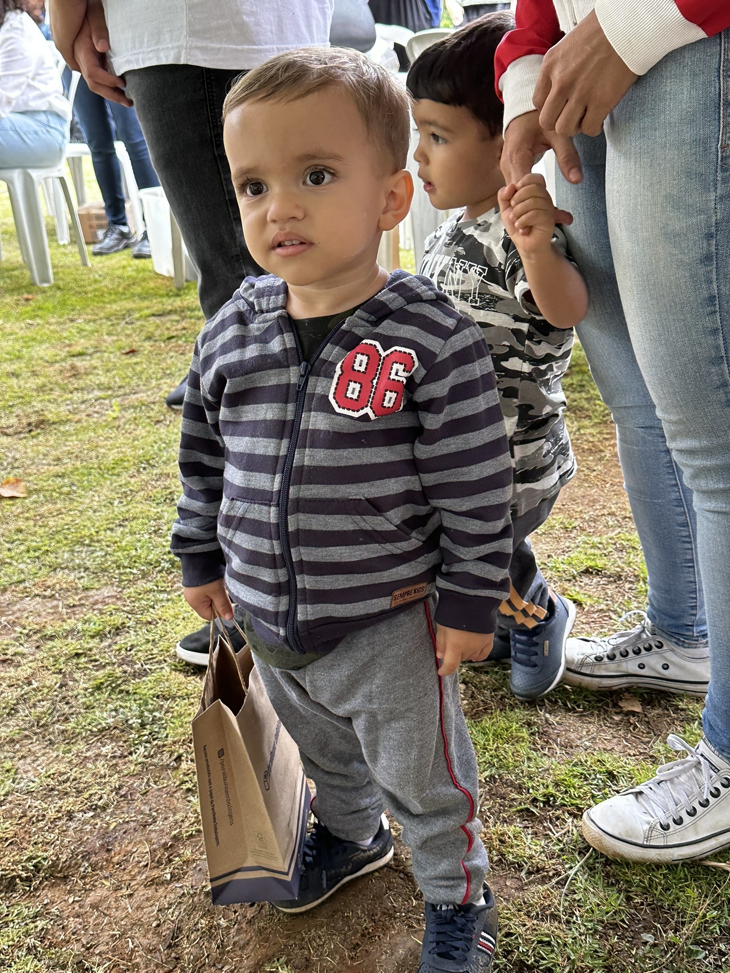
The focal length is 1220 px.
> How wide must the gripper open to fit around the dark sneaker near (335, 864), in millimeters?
66 millimeters
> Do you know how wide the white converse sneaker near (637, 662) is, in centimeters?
9.2 centimeters
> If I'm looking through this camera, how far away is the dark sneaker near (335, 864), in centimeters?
128.9 centimeters
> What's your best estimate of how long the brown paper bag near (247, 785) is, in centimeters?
25.6 centimeters
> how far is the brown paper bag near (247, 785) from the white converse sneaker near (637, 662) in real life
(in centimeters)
60.2 centimeters
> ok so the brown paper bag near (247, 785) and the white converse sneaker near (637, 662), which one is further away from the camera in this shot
the white converse sneaker
